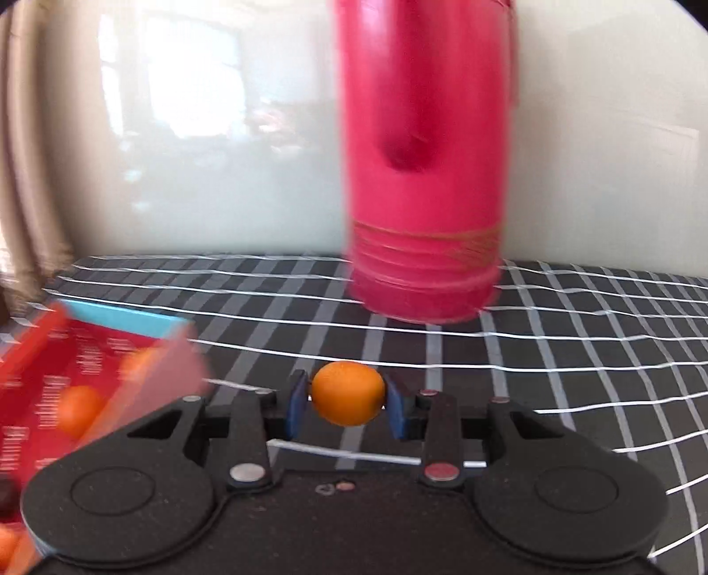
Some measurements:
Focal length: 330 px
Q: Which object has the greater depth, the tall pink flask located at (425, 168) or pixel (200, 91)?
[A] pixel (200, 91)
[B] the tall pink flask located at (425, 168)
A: [A] pixel (200, 91)
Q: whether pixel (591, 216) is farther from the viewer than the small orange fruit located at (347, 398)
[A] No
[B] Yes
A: [B] Yes
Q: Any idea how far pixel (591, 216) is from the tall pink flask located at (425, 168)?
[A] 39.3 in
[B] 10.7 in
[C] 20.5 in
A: [B] 10.7 in
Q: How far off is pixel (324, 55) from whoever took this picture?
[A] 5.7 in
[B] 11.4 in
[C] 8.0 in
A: [B] 11.4 in
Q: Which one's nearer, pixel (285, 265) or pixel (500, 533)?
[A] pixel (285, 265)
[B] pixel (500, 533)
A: [B] pixel (500, 533)
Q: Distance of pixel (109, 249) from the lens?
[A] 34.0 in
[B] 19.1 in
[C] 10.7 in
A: [B] 19.1 in
